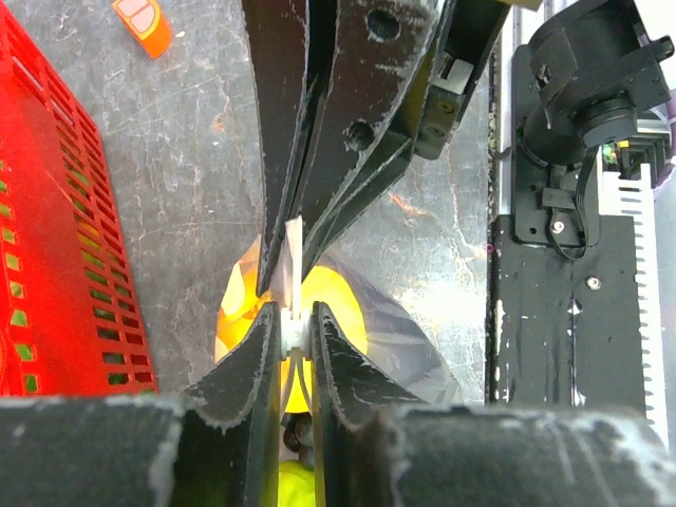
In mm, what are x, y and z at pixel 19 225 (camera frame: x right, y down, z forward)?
(-178, -16, 241)

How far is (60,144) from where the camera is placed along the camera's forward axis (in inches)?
13.27

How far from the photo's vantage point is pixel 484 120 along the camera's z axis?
0.446 meters

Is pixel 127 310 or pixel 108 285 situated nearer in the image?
pixel 108 285

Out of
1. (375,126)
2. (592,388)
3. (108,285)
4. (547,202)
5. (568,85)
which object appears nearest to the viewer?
(375,126)

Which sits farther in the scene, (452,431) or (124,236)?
(124,236)

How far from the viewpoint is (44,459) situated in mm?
29

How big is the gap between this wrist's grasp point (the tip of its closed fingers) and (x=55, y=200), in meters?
0.239

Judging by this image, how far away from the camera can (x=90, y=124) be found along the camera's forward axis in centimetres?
42.9

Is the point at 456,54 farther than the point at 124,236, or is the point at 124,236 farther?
the point at 124,236

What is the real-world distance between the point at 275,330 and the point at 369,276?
0.977 ft

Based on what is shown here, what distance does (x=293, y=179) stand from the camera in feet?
0.467

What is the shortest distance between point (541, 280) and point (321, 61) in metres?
0.343

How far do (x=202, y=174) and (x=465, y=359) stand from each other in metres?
0.299

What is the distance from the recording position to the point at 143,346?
14.88 inches

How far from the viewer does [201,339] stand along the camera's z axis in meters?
0.404

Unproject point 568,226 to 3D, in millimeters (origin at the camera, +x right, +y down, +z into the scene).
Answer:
(197, -23, 407)

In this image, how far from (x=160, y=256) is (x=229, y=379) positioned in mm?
374

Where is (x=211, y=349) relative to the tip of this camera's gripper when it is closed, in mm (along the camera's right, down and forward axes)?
(-100, 67, 253)

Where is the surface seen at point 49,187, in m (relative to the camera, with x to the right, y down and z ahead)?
(-0.196, -0.045, 0.293)

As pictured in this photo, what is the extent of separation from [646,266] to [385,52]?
0.393 metres

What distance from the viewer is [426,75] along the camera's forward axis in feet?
0.418

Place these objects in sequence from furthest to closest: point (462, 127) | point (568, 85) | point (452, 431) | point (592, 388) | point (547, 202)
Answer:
point (462, 127), point (547, 202), point (592, 388), point (568, 85), point (452, 431)

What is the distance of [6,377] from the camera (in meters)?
0.173

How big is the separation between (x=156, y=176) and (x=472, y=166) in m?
0.307

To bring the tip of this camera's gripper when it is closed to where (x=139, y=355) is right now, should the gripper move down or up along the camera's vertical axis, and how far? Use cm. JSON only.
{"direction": "down", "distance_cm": 6.6}

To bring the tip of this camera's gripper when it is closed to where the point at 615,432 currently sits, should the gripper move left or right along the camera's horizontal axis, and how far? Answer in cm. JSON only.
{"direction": "right", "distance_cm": 3.4}
